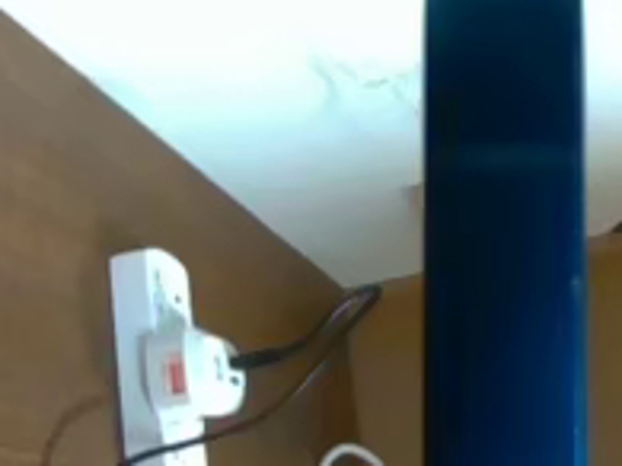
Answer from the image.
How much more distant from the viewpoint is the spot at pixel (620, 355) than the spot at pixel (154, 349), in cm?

37.9

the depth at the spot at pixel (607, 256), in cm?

102.3

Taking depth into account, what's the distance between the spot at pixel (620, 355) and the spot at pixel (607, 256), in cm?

10.4

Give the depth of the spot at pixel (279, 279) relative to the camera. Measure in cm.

91.1

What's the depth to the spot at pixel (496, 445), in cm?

6.6

